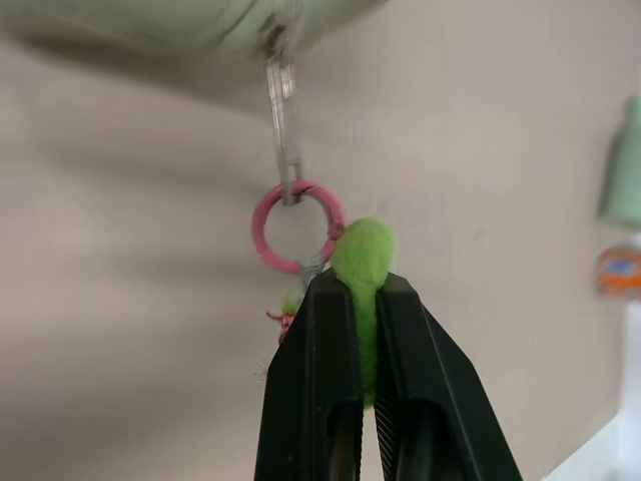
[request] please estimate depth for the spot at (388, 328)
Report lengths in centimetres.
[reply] 7.1
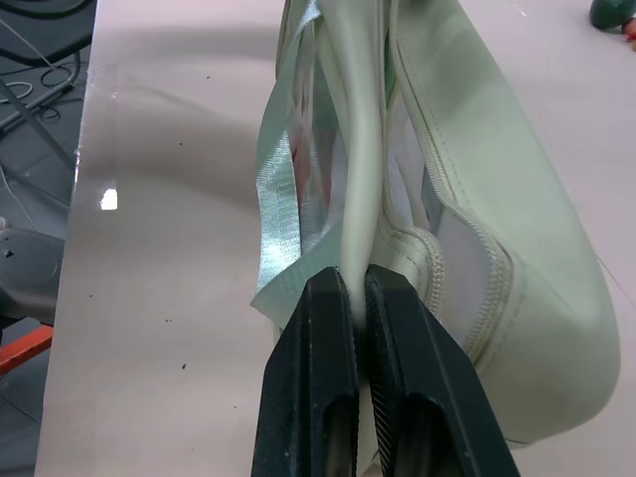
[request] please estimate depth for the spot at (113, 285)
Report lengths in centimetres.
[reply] 24.5
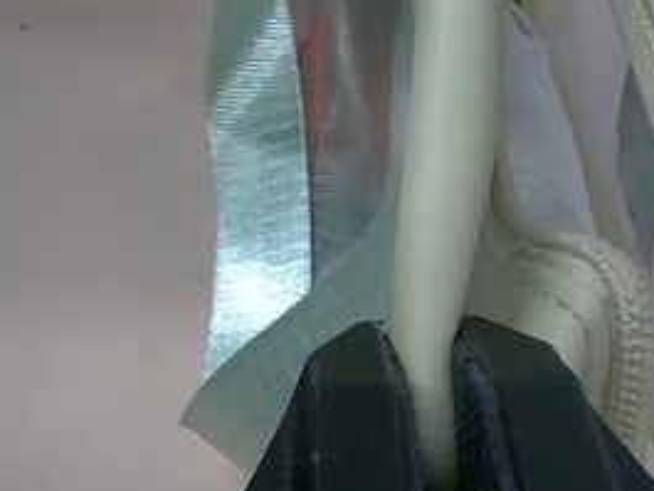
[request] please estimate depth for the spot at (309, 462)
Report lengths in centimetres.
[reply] 6.9
